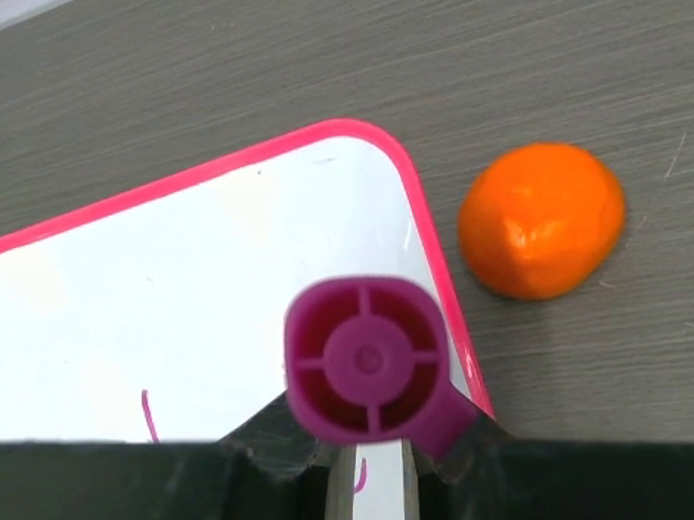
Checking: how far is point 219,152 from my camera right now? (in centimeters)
45.6 cm from the camera.
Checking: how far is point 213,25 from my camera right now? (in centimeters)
51.6 cm from the camera.
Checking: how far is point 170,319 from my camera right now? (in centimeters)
21.1 cm from the camera.
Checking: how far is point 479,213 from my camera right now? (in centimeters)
28.3 cm from the camera.
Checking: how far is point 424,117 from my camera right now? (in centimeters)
38.2 cm from the camera.
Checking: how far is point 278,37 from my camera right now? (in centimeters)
47.3 cm from the camera.
